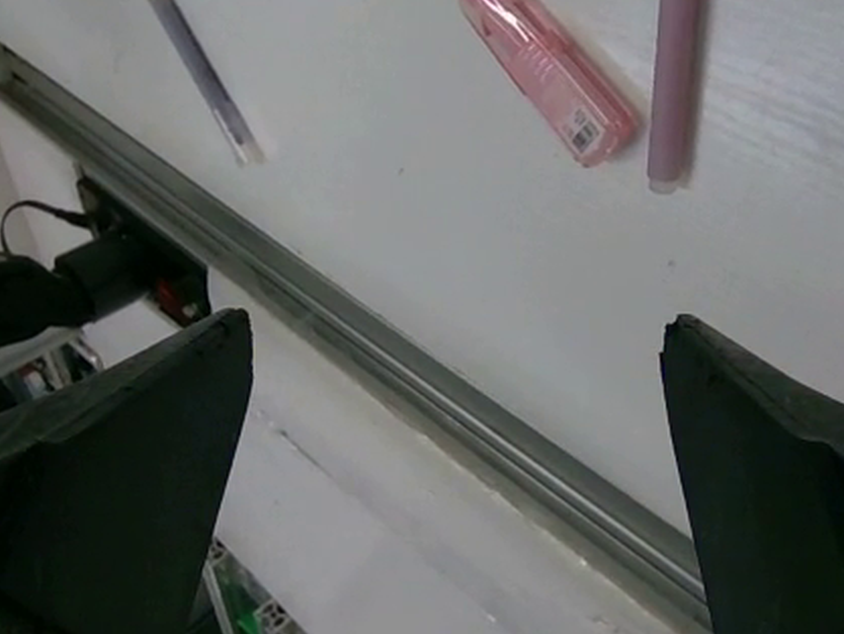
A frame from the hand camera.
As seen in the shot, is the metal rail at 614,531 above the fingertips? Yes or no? no
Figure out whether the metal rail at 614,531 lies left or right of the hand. right
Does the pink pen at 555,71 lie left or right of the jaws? right
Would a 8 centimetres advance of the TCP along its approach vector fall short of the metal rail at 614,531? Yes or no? no
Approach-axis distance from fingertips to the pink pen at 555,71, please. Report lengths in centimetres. 14.0
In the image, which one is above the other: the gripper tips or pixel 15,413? the gripper tips
